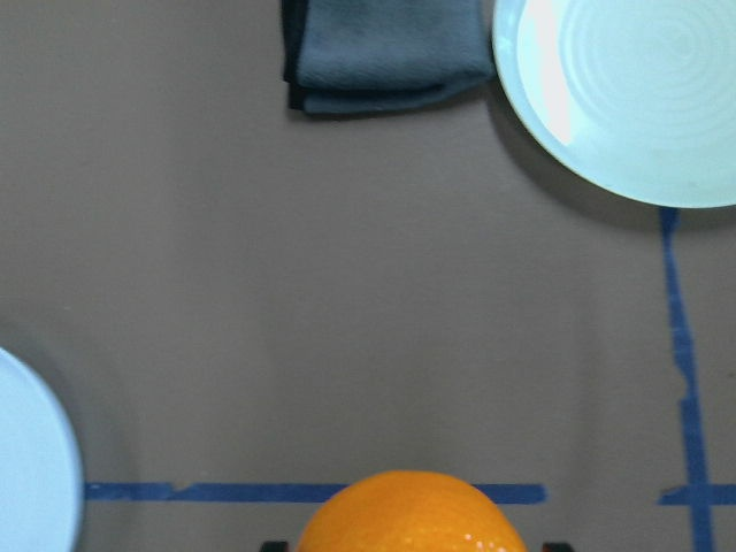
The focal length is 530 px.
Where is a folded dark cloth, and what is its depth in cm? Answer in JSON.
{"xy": [385, 53], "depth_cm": 28.4}
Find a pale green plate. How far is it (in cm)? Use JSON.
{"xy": [644, 99], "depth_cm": 28.1}
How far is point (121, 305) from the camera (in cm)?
30.1
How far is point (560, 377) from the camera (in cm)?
27.2
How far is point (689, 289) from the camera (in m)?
0.270
